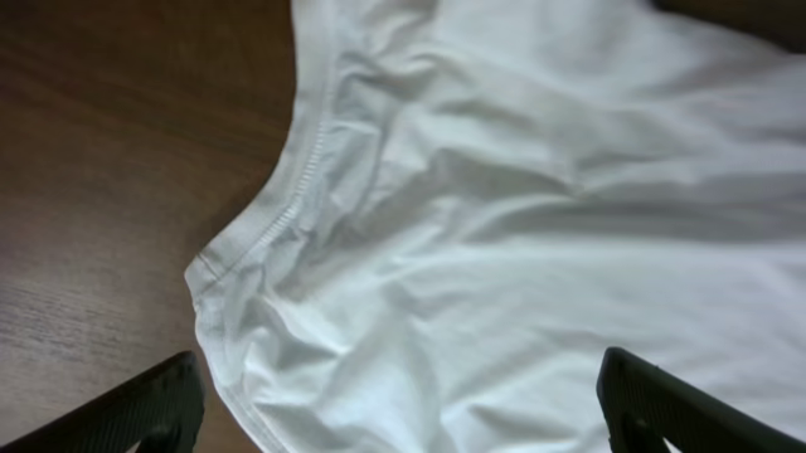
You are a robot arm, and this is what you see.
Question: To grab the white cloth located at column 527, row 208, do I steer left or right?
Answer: Right

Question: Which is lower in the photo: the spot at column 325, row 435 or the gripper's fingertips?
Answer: The spot at column 325, row 435

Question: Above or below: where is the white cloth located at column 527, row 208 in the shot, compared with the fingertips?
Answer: Above

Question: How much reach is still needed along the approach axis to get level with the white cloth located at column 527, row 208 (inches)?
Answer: 5.8 in

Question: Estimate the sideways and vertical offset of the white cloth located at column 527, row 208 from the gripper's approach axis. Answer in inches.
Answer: Right 2.8 in, then down 0.9 in

